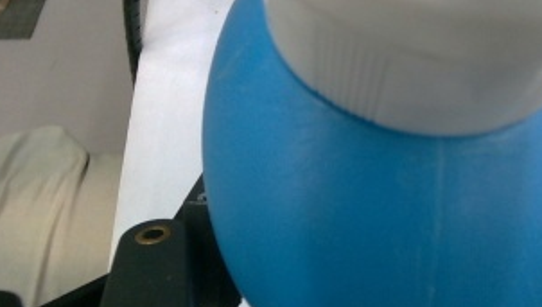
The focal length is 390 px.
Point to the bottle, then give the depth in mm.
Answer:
(401, 225), 55 mm

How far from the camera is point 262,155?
62mm

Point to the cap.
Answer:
[472, 36]

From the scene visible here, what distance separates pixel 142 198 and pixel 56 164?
197 mm

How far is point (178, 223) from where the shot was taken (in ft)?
0.280

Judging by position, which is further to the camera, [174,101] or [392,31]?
[174,101]

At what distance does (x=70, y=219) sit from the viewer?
36.7 centimetres

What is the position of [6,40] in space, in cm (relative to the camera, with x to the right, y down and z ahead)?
(-74.4, -32.2, 117.7)

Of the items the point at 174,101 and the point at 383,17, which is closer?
the point at 383,17

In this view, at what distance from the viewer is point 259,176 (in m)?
0.063

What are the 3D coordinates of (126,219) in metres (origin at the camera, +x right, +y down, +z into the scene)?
(-0.082, 0.038, 0.235)

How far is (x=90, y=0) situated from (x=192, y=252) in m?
1.349

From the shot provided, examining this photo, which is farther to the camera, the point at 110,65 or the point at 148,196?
the point at 110,65

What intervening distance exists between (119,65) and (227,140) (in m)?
1.139

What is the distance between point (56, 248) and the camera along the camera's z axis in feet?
1.186

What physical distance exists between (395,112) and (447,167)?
1.1 centimetres

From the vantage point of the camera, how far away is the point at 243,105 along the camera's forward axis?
65mm

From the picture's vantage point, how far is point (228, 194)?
6.7 centimetres

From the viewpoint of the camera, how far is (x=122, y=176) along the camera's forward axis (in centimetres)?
24.7
